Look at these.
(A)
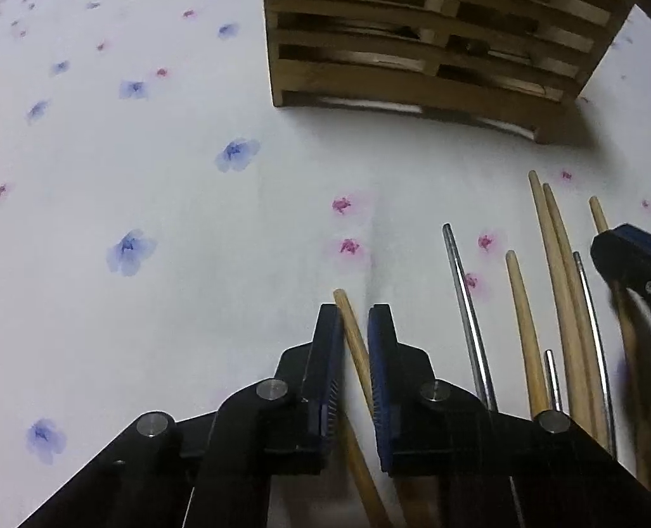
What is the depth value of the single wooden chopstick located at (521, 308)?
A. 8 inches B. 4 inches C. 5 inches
C.

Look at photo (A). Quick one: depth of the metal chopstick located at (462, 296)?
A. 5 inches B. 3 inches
A.

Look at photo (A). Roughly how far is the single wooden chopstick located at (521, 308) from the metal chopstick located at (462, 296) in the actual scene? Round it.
1 inch

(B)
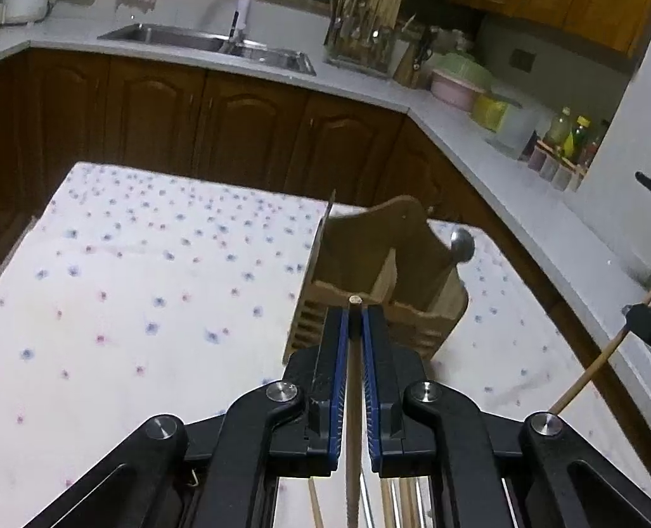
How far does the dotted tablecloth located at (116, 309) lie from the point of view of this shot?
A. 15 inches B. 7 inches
A.

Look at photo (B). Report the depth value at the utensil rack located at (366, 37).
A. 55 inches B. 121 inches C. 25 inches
A.

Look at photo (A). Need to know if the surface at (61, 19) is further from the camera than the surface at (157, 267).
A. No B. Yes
B.

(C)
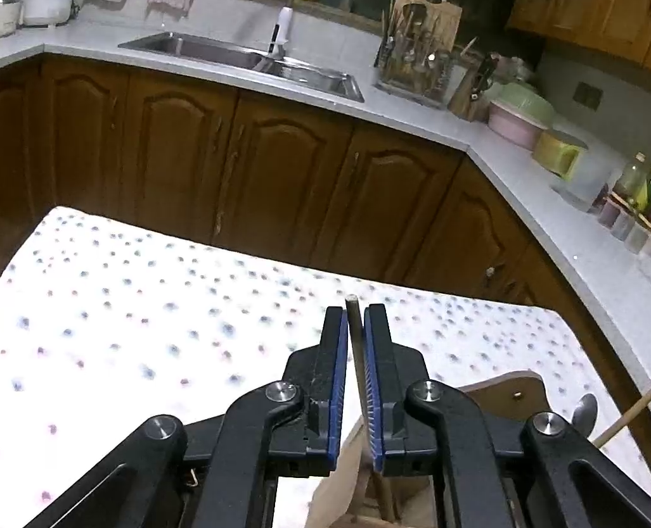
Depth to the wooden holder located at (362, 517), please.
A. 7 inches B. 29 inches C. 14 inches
A.

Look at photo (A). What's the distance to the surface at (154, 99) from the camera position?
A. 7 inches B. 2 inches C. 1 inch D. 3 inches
A.

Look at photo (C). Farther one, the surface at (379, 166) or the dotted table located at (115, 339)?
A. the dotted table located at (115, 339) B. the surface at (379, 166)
B.

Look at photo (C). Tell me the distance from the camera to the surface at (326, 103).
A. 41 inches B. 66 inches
A.

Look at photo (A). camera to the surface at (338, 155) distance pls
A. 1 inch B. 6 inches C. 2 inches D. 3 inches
B.

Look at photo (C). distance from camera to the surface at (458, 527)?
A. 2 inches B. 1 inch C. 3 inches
A.

